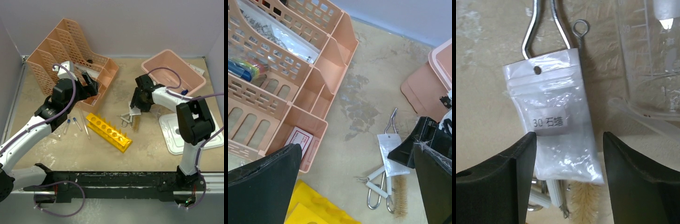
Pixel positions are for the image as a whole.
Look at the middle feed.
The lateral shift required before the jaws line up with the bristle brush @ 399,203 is 76 mm to the right.
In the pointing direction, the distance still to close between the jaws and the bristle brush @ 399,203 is 63 mm.
